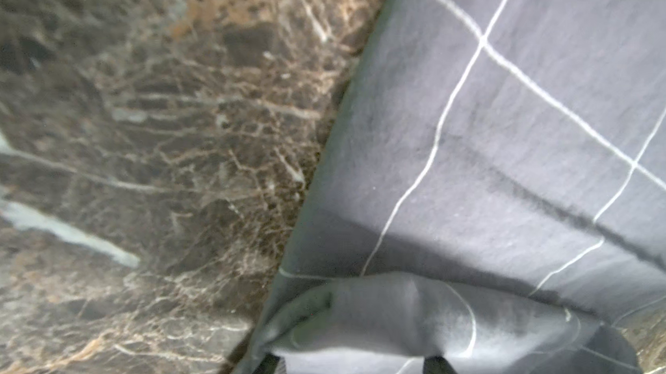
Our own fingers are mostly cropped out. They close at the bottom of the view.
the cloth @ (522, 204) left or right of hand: right
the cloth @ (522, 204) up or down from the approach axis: up
